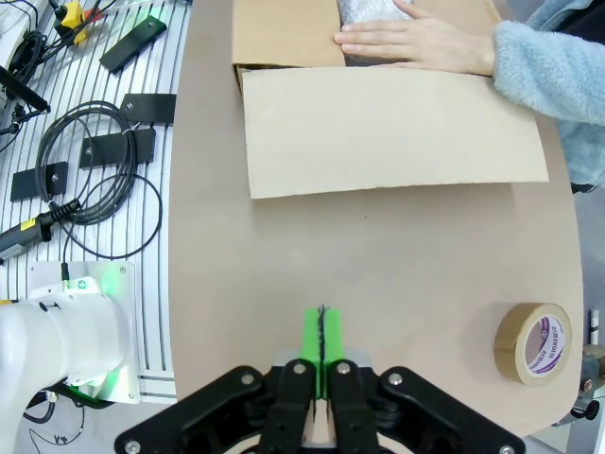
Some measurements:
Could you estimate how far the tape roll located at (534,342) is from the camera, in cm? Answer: Maybe 38.3 cm.
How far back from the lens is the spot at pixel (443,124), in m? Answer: Approximately 0.307 m.
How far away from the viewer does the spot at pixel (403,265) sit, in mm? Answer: 387 mm, roughly.
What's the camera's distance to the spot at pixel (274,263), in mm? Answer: I'd say 378 mm.
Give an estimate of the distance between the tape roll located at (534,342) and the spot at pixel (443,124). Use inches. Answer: It's about 13.1 in.
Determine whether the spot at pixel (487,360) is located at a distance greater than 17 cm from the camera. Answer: yes
